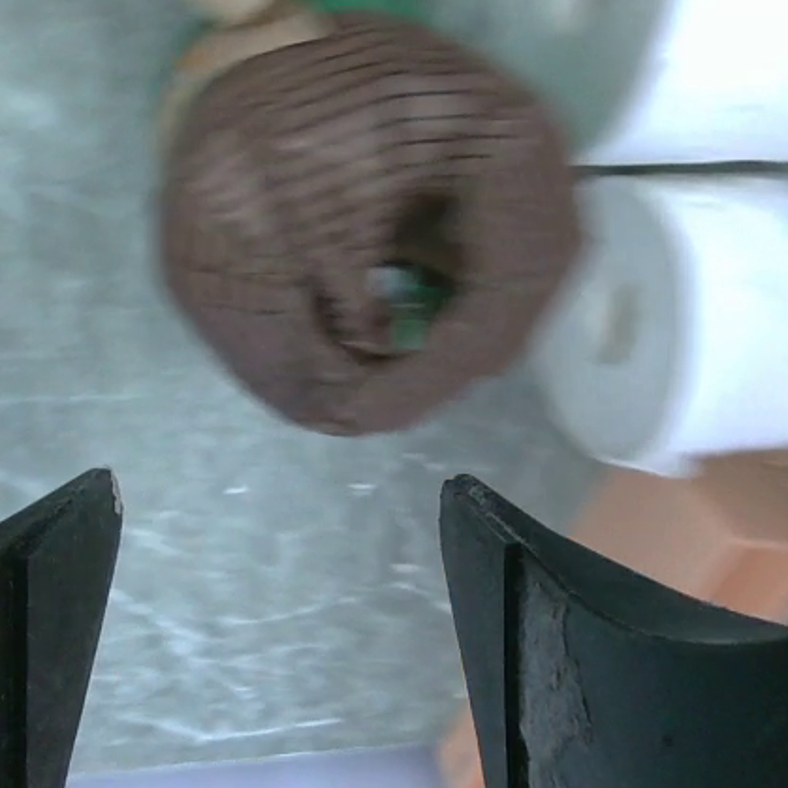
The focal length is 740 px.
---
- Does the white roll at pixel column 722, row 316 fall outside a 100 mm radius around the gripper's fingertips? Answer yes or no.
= yes
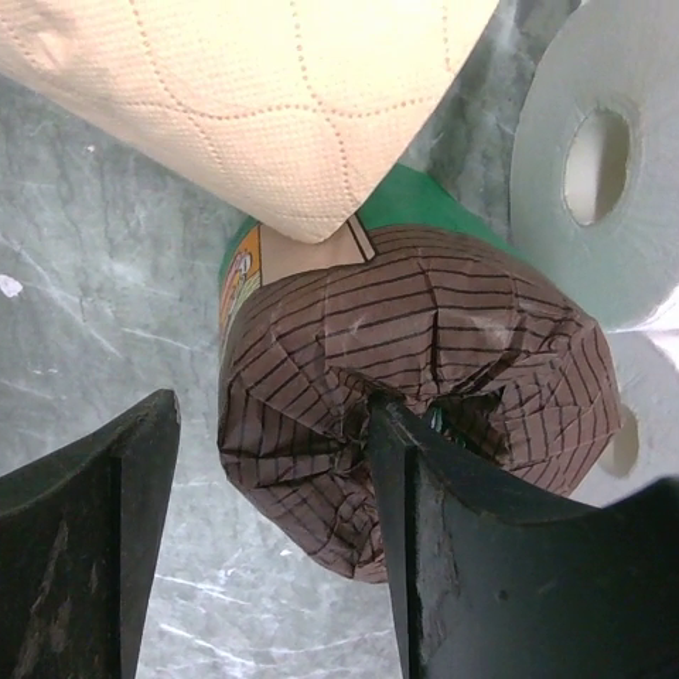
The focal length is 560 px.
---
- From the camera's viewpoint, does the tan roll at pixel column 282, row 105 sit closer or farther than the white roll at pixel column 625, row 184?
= closer
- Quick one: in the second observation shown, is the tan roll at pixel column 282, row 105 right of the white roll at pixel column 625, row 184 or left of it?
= left
